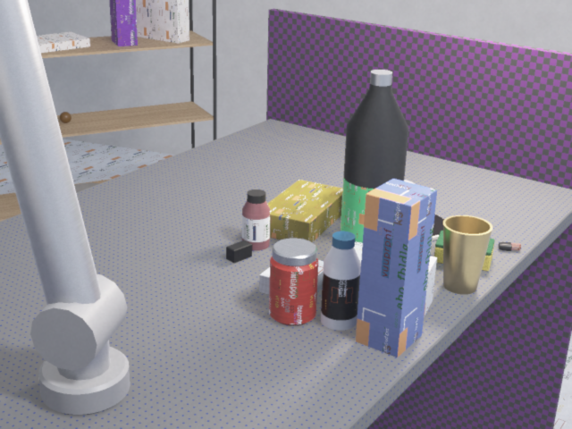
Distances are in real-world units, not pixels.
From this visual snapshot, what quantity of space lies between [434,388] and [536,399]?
0.246 metres

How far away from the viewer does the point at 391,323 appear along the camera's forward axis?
105.2 centimetres

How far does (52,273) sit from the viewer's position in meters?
0.892

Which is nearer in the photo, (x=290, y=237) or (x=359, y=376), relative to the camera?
(x=359, y=376)

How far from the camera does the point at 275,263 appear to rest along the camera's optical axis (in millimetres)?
1104

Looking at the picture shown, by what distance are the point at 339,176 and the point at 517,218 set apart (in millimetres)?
360

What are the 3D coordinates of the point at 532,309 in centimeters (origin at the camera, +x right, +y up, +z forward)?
(51.7, -20.0, 175.8)

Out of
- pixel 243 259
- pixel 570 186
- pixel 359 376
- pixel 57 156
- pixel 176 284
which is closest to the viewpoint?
pixel 57 156

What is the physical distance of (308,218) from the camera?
4.456ft

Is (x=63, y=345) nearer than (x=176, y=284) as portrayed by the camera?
Yes

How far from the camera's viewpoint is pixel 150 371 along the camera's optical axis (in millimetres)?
1022

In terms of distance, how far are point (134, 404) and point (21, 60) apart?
40.4cm

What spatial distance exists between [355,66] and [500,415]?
2.771 ft

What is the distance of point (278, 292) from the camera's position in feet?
3.644

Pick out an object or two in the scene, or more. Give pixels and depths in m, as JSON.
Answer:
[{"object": "block", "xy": [239, 251], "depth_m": 1.293}, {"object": "box", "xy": [305, 211], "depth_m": 1.385}]

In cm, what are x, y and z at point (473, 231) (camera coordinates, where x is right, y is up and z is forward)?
(27.7, -2.4, 123.8)

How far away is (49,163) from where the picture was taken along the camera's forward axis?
85.5 cm

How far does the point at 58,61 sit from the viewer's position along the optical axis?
13.902ft
